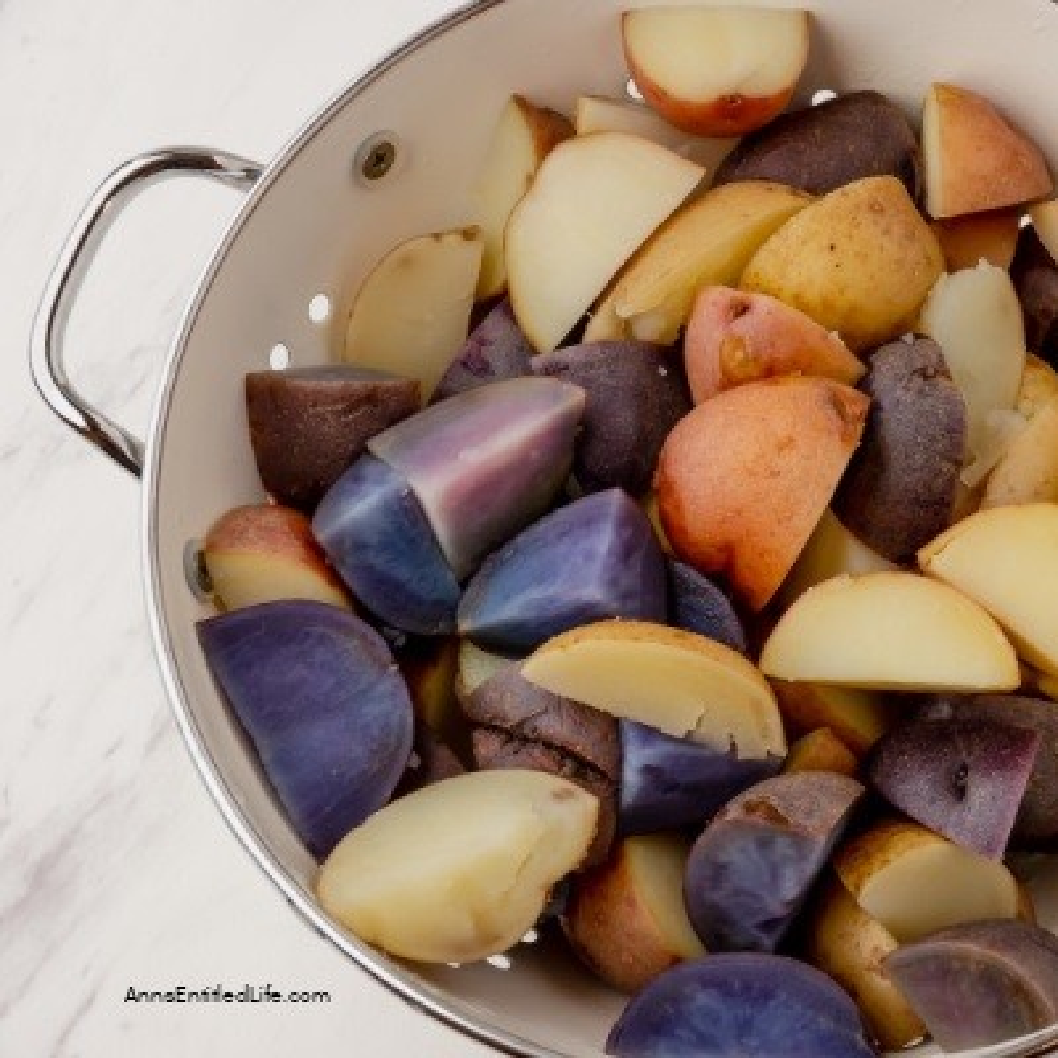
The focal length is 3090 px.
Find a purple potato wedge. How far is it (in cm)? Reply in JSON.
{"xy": [316, 710], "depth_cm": 66.6}
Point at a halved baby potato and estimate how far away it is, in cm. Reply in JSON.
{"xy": [890, 638], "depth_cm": 66.5}
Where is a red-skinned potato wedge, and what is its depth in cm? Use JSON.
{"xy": [755, 477], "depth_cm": 67.0}
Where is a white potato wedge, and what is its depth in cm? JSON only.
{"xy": [458, 863], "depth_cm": 63.7}
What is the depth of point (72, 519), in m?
0.781
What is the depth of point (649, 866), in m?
0.674
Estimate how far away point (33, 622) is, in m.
0.773
